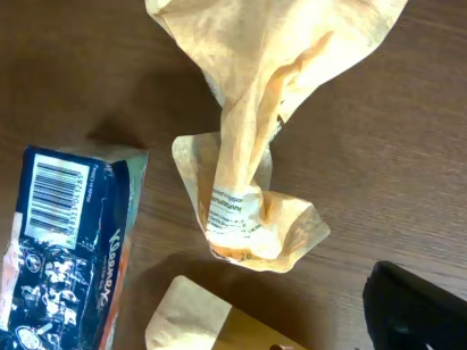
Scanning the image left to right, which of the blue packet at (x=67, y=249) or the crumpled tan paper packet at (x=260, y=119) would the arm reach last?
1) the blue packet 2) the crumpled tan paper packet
2
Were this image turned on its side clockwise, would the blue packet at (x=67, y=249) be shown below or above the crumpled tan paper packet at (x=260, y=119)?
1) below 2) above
2
